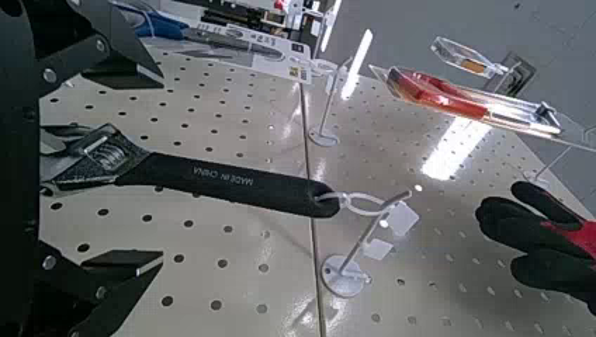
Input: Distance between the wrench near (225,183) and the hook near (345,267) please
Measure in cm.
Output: 11.6 cm.
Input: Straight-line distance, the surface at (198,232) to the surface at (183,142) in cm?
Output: 10.1 cm.
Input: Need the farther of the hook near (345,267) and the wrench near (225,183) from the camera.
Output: The hook.
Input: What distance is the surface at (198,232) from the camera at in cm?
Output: 22.1 cm.
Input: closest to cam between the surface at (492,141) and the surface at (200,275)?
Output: The surface at (200,275).
